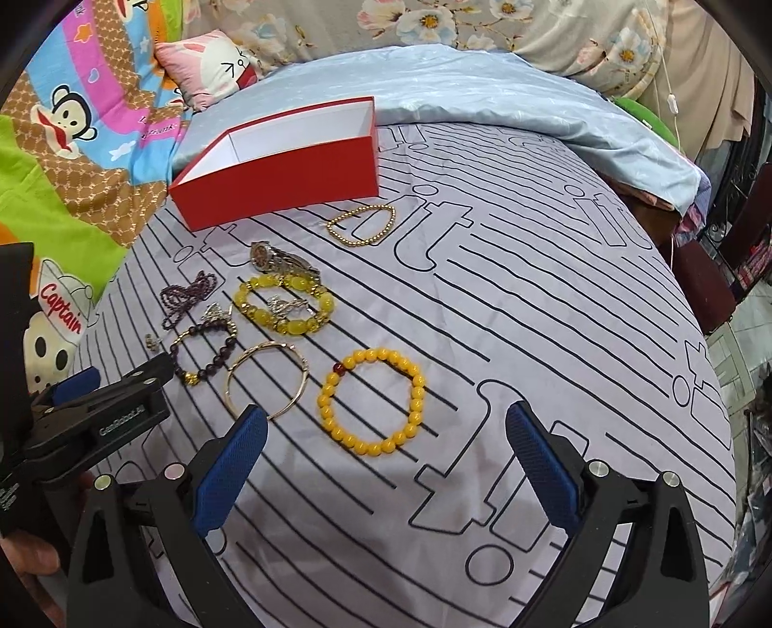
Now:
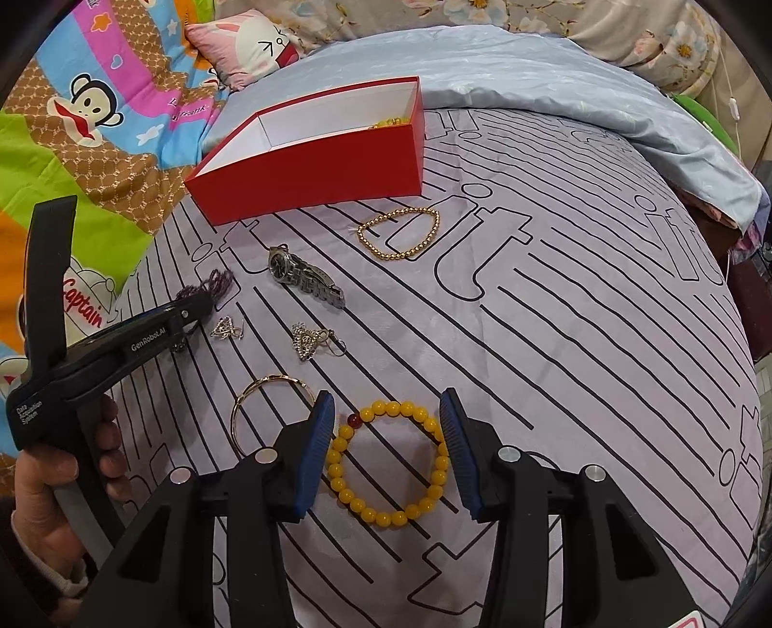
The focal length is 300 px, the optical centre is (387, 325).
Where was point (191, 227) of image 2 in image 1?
[169, 234]
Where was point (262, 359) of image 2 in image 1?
[251, 332]
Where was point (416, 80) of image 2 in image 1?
[371, 99]
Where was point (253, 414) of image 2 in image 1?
[246, 379]
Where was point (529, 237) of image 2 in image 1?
[470, 222]
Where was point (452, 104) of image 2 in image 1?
[402, 120]
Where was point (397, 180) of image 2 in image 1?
[357, 185]
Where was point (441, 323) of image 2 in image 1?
[403, 289]
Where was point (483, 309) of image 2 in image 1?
[436, 277]
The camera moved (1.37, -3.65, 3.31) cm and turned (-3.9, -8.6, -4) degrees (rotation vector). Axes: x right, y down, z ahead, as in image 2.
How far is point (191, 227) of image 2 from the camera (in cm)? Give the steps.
Same point in image 1: (169, 234)
Lens distortion: too large to triangulate
Depth ≈ 28.6 cm
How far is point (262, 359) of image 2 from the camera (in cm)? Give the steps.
Same point in image 1: (251, 332)
Lens distortion: too large to triangulate
Depth ≈ 18.2 cm
